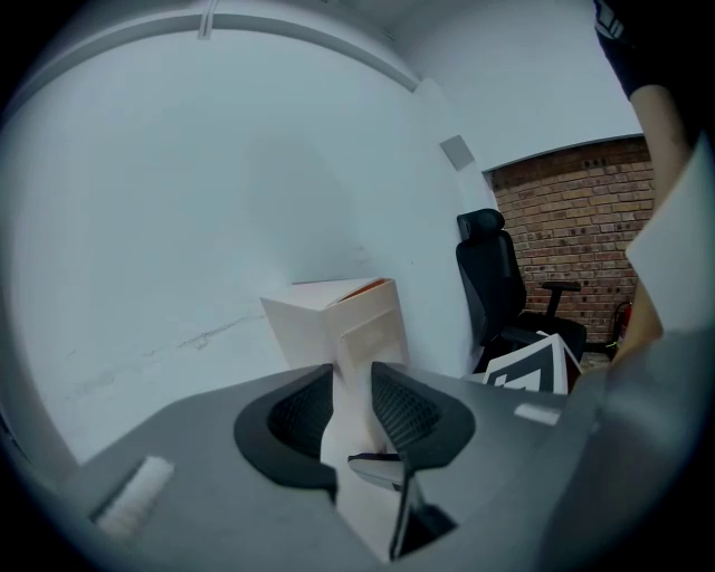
Given the spot at (441, 340) and the spot at (301, 172), return the one farther from the camera.
The spot at (441, 340).
i need the depth for the spot at (317, 250)
Answer in mm.
354 mm.
Between the spot at (279, 366) and the spot at (323, 179), which is nearer the lens?
The spot at (279, 366).
Which object, the spot at (344, 256) or the spot at (421, 222), has more distance to the camera?
The spot at (421, 222).
What's the straight distance from the spot at (323, 179) over to the spot at (441, 340)? Answer in mm.
731 mm.
